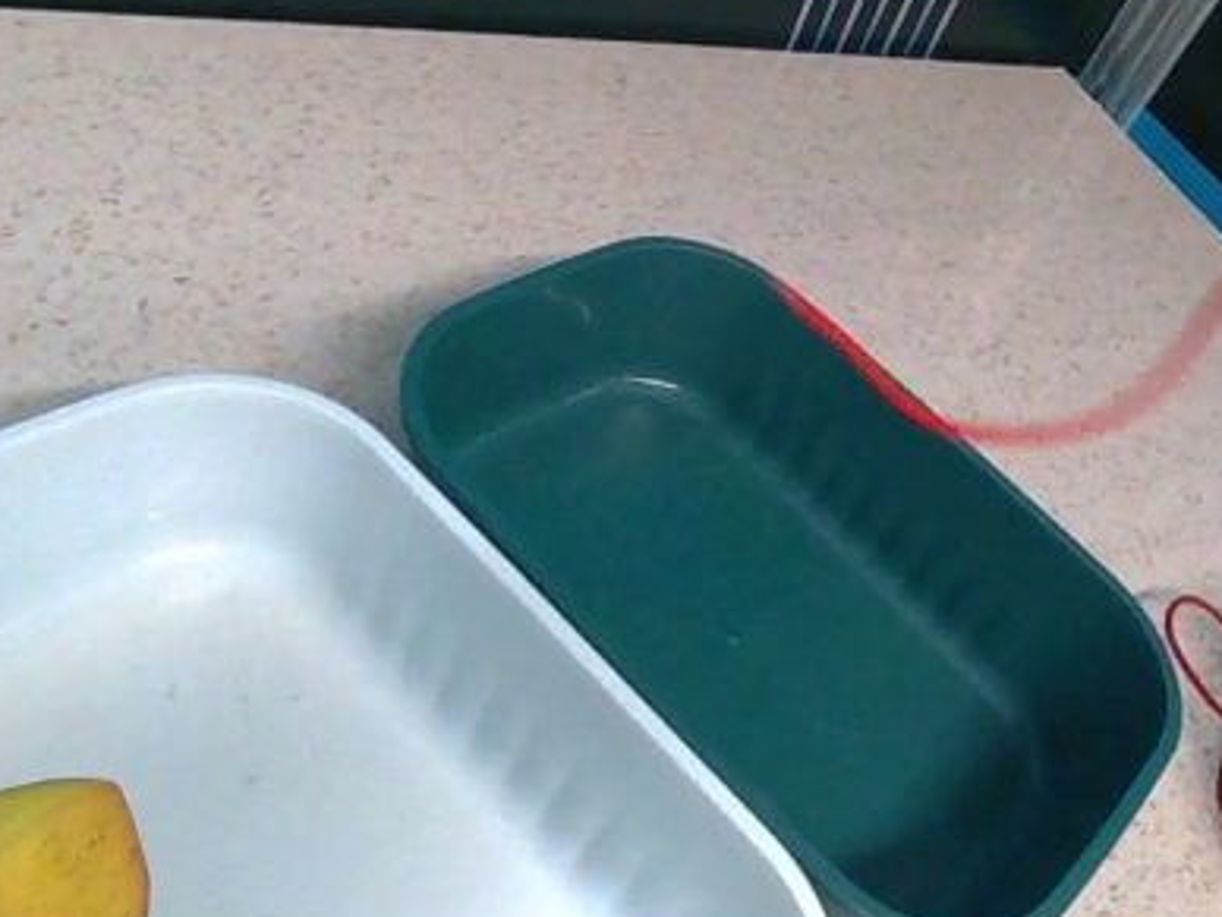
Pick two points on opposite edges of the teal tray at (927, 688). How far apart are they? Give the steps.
Actual size ≈ 24.5 cm
Edges: (558, 265), (1075, 892)
Size in the image = sqrt((1075 - 558)^2 + (892 - 265)^2) = 813 px
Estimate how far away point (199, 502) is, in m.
0.347
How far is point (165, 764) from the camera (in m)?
0.317
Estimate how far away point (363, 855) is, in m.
0.319
